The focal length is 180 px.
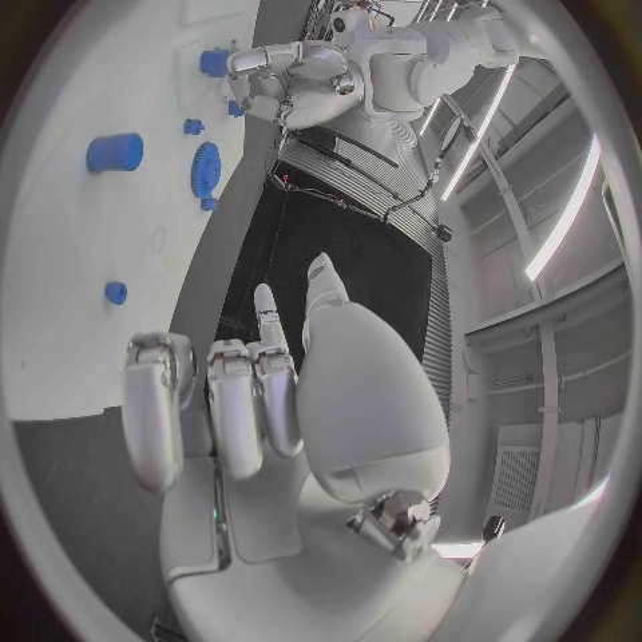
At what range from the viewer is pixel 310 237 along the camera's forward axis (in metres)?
0.967

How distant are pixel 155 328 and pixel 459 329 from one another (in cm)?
219.6

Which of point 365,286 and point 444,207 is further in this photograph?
point 444,207

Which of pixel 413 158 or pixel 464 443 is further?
pixel 413 158

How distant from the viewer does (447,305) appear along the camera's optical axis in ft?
5.008

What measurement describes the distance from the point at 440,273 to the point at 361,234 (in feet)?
3.534

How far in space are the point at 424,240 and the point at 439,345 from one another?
82.6 centimetres

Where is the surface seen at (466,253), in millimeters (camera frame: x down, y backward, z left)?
(-752, -1912, -2065)

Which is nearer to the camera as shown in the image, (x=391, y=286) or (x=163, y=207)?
(x=163, y=207)

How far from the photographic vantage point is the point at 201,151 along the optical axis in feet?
0.502

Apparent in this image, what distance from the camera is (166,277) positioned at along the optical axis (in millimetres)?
173

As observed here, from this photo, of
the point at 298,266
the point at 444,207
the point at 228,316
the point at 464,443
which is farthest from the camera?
the point at 444,207

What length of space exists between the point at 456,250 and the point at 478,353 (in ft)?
3.430

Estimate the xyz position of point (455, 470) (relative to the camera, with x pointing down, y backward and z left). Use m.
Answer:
(1.209, -1.267, -1.412)

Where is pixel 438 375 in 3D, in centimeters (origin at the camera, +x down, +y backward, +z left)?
(38.4, -136.8, -108.6)

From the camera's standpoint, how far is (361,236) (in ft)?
3.562

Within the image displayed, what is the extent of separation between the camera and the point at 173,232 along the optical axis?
0.529 ft

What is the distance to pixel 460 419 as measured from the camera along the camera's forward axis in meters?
1.381

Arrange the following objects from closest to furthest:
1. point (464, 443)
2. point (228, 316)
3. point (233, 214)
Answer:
point (233, 214) → point (228, 316) → point (464, 443)

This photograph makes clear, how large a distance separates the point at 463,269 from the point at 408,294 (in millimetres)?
1377

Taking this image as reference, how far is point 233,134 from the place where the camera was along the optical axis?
0.219 m

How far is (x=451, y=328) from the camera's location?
1.504m

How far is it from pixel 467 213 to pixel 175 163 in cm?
372.7
